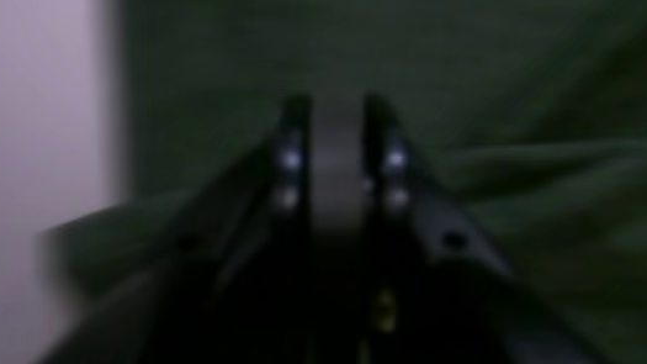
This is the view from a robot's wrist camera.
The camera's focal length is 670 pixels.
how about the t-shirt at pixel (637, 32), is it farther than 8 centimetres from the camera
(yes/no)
Yes.
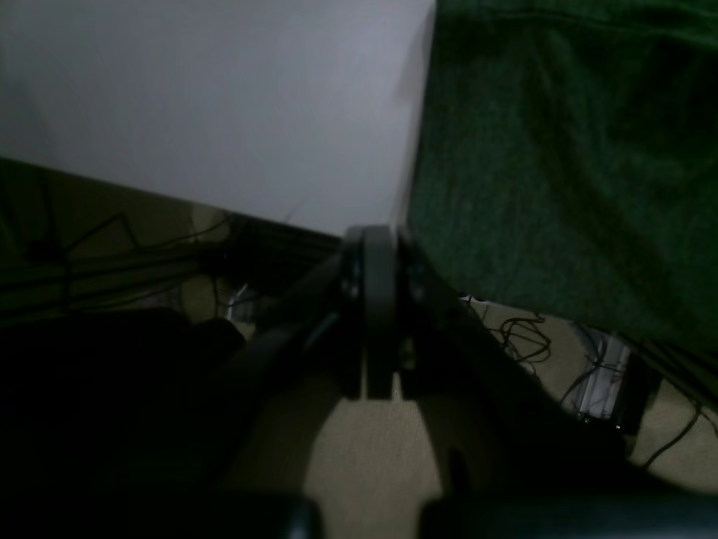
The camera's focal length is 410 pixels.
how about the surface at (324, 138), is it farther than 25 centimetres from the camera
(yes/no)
No.
